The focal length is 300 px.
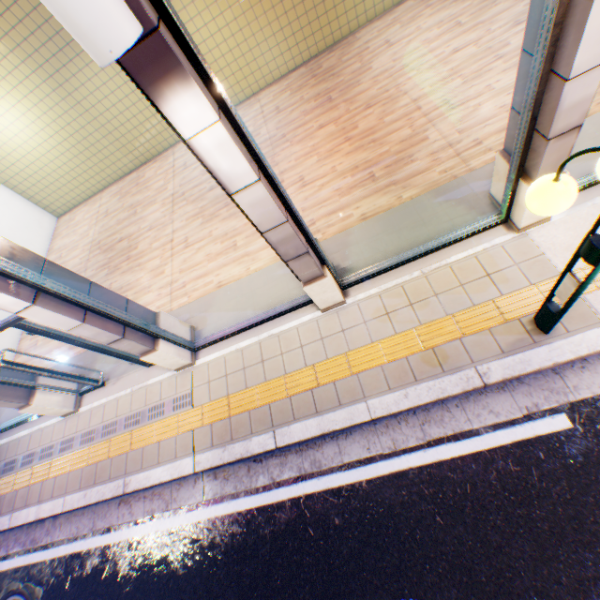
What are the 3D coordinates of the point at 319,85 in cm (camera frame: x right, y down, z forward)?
(49, -543, 760)

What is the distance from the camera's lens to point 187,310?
6.01m

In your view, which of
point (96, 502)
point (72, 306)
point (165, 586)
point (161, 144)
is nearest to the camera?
point (72, 306)

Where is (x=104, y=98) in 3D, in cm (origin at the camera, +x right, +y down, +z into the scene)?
(-522, -537, 801)

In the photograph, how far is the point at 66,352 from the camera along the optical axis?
278 inches

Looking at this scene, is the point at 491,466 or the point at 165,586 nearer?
the point at 491,466

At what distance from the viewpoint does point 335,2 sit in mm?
7383

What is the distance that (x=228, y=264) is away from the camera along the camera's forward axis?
6.11m

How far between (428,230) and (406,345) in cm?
188

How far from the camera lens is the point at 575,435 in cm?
315

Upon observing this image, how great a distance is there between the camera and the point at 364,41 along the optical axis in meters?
7.64

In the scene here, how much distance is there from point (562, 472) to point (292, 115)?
8288 mm

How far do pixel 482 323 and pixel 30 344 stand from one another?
33.6ft

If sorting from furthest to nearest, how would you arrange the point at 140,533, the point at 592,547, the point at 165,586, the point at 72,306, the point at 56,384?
the point at 56,384 > the point at 140,533 > the point at 165,586 > the point at 72,306 > the point at 592,547

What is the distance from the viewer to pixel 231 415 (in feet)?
15.1

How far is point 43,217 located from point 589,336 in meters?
14.0

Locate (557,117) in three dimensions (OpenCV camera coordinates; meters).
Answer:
(2.34, -1.66, 2.72)

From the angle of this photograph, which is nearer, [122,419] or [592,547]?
[592,547]

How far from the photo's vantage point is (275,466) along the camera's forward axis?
422cm

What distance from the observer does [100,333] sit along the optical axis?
4016 millimetres

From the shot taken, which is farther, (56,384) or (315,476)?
(56,384)

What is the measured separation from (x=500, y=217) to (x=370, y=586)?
15.8 feet

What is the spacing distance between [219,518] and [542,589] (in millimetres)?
3701
